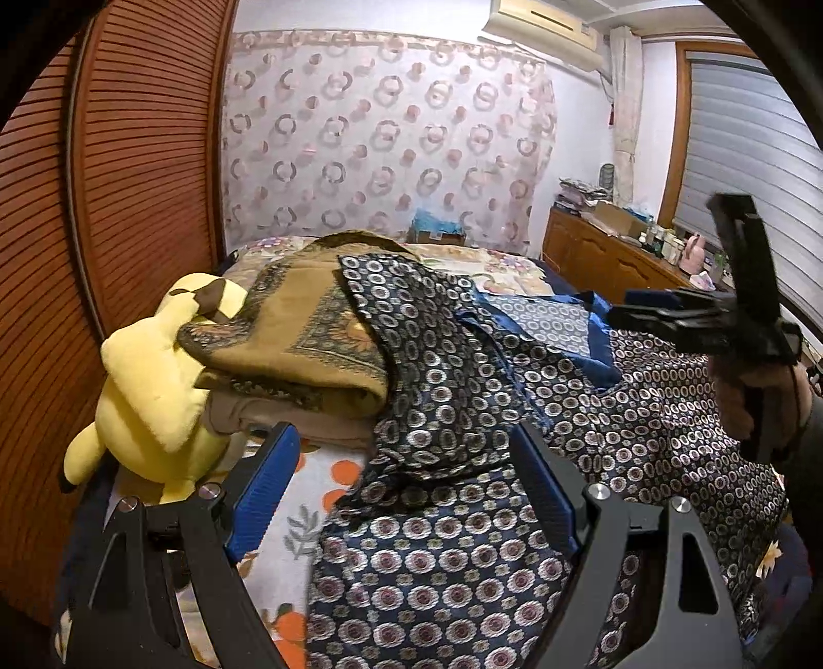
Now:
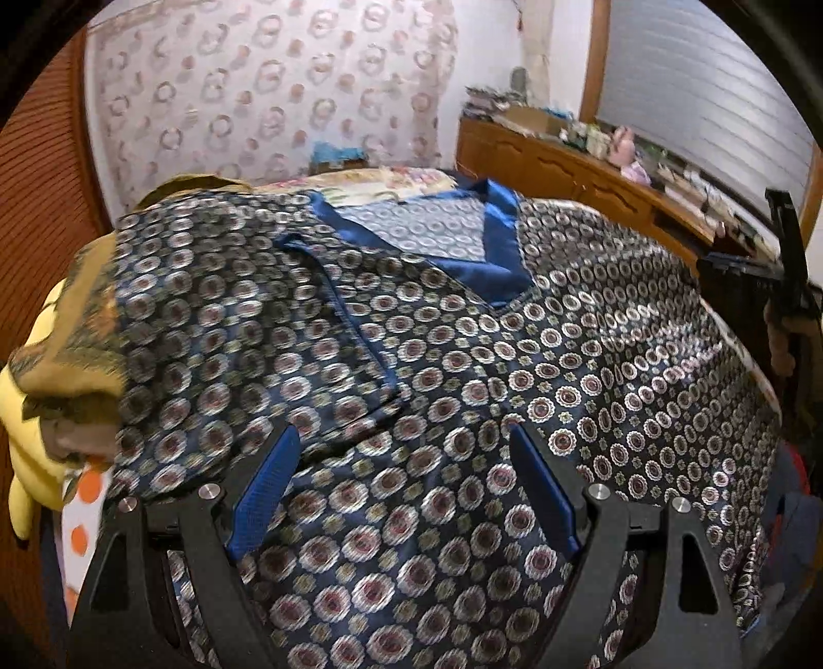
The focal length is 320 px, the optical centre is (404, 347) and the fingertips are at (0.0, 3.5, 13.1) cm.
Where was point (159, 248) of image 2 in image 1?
[389, 296]
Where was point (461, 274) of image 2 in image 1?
[581, 366]
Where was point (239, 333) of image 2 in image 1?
[454, 376]
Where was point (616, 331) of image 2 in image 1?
[670, 417]
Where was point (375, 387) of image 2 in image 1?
[540, 426]
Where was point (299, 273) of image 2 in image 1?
[475, 343]
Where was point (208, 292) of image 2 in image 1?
[427, 341]
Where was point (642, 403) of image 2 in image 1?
[681, 463]
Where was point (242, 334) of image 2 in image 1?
[456, 377]
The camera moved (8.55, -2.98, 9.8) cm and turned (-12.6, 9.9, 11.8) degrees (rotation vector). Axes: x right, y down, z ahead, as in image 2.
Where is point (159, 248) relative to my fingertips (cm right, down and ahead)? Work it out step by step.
Match in image 1: (389, 296)
Lens distortion: too large to triangulate
Estimated depth ≈ 15.6 cm
Right of the camera ≈ -16.0 cm
Down from the camera ≈ -6.5 cm
Offset = (right, down, depth) − fingertips = (-16.0, -6.5, 15.6) − (0.0, 3.5, 13.1) = (-16.0, -10.0, 2.5) cm
Between the fingers? no
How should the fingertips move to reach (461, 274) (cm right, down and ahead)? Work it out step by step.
Match in image 1: (581, 366)
Lens distortion: too large to triangulate
Estimated depth ≈ 22.6 cm
Right of the camera ≈ 4.2 cm
Down from the camera ≈ -5.3 cm
Offset = (right, down, depth) − fingertips = (4.2, -5.3, 22.6) − (0.0, 3.5, 13.1) = (4.2, -8.8, 9.5) cm
Between the fingers? no
